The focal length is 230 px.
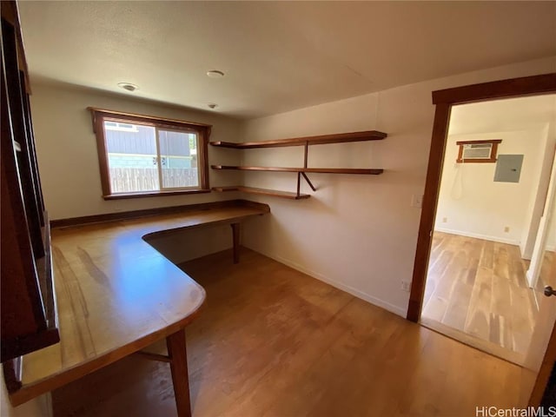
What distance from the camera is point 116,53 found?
1615 mm

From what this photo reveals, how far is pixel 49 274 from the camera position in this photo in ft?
3.13

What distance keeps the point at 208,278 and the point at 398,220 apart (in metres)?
2.41

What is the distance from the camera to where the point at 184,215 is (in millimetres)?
3303

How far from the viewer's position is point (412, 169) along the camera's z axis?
2.17 metres

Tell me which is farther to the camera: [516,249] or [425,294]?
[516,249]

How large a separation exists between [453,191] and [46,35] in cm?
687

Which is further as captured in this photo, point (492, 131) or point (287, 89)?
point (492, 131)

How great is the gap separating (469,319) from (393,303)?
0.71 m

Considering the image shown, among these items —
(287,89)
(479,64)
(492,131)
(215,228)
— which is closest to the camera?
(479,64)

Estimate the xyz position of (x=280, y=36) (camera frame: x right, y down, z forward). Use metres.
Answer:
(0.01, -1.03, 1.39)

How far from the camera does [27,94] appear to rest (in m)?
1.43

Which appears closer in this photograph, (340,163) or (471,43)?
(471,43)

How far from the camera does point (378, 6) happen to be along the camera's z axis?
1114 millimetres

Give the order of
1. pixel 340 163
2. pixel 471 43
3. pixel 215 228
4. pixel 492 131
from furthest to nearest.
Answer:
1. pixel 492 131
2. pixel 215 228
3. pixel 340 163
4. pixel 471 43

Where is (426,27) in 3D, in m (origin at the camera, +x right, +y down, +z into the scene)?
(0.81, -0.98, 1.26)

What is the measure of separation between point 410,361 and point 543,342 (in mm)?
863

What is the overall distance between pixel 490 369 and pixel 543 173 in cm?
378

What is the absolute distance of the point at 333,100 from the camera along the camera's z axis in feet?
8.77

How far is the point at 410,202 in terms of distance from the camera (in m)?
2.21

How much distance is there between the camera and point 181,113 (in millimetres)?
3256

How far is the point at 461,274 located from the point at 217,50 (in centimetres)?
395

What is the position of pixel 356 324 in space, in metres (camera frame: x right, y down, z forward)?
(0.76, 1.12, 2.25)
